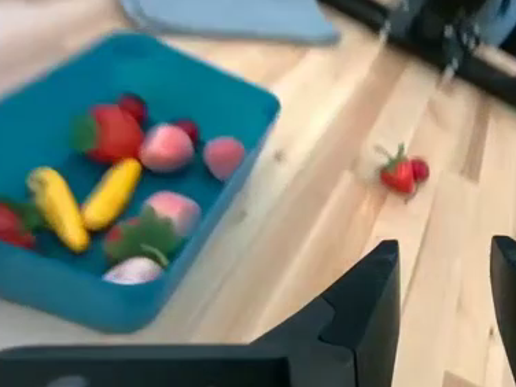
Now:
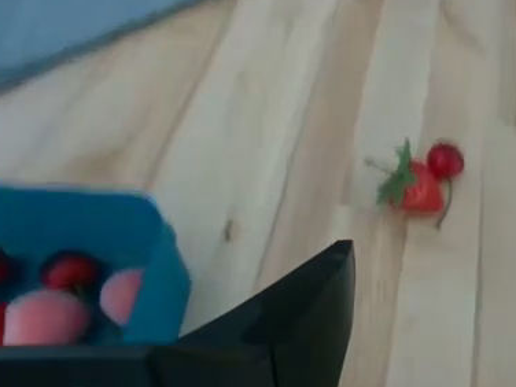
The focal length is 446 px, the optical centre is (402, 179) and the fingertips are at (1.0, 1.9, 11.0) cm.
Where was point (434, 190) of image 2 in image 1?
[409, 179]
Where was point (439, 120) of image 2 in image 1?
[418, 152]
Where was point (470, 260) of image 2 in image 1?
[421, 224]
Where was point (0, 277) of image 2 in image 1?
[143, 118]
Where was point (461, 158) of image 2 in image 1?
[428, 172]
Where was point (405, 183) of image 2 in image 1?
[396, 166]
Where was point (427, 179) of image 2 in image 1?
[408, 171]
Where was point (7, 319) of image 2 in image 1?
[148, 136]
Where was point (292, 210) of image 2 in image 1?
[319, 161]
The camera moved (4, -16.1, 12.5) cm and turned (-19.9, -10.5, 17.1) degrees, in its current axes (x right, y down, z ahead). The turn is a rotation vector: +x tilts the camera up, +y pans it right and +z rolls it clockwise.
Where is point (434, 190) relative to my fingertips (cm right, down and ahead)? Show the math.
In image 1: (409, 179)
Lens distortion: small
Corrected for the turn = (409, 179) rotated by (19.9, 10.5, -17.1) degrees = (470, 3)
Shift in y = 3 - 190 = -187 px
Pixels from centre = 3 - 179 = -176 px
Depth = (focal length * move down - pixels from centre * move ahead) / shift = (446 * (-16.1) - (-176) * 12.5) / (-187) = (-7180.6 - (-2200)) / (-187) = -4980.6 / (-187) = 26.6 cm
Right of the camera = (x - centre x) * depth / focal length = (434 - 402) * 26.6 / 446 = 1.9 cm
Down from the camera = (y - centre y) * depth / focal length = (190 - 179) * 26.6 / 446 = 0.7 cm
From the fingertips = (right, down, depth) - fingertips = (1.9, 0.7, 26.6) - (1.0, 1.9, 11.0) = (0.9, -1.2, 15.6) cm
Would closing now pinch that exact spot? no
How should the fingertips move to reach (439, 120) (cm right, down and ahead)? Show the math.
In image 1: (418, 152)
Lens distortion: small
Corrected for the turn = (418, 152) rotated by (19.9, 10.5, -17.1) degrees = (471, -31)
Shift in y = -31 - 120 = -151 px
Pixels from centre = -31 - 179 = -210 px
Depth = (focal length * move down - pixels from centre * move ahead) / shift = (446 * (-16.1) - (-210) * 12.5) / (-151) = (-7180.6 - (-2625)) / (-151) = -4555.6 / (-151) = 30.2 cm
Right of the camera = (x - centre x) * depth / focal length = (439 - 402) * 30.2 / 446 = 2.5 cm
Down from the camera = (y - centre y) * depth / focal length = (120 - 179) * 30.2 / 446 = -4.0 cm
From the fingertips = (right, down, depth) - fingertips = (2.5, -4.0, 30.2) - (1.0, 1.9, 11.0) = (1.5, -5.9, 19.2) cm
Would closing now pinch that exact spot? no
